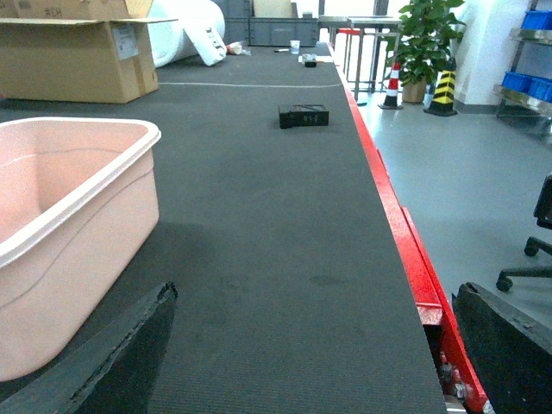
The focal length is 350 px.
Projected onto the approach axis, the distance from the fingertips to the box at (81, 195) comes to 7 inches.
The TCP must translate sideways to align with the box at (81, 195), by 7 inches left.
